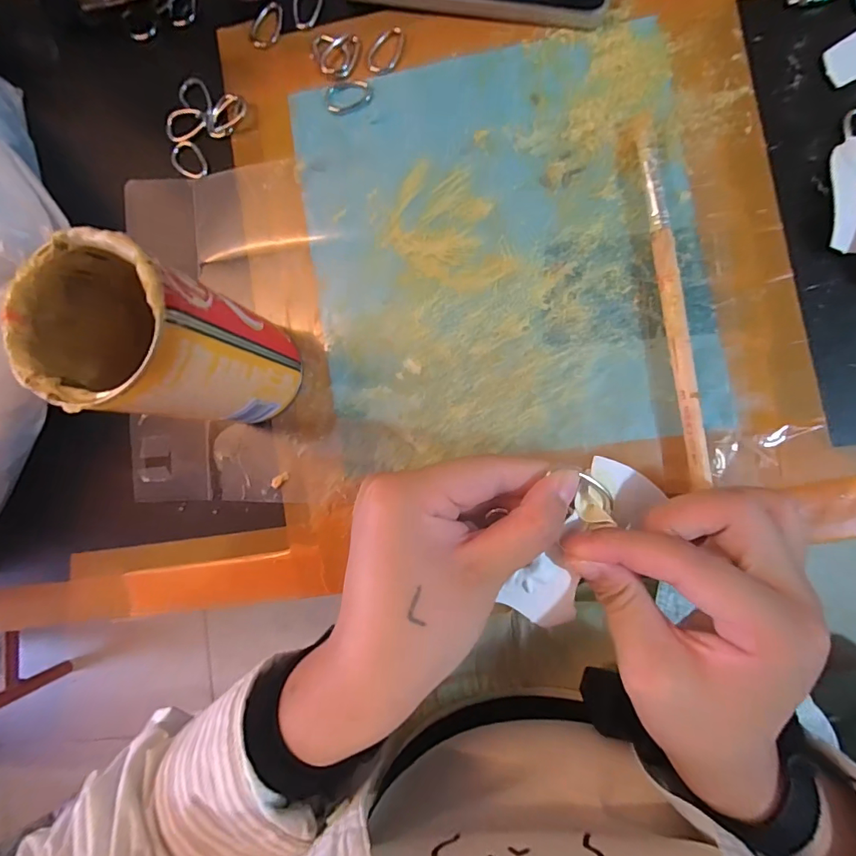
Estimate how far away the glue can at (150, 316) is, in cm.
21.1
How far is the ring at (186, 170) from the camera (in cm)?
28.2
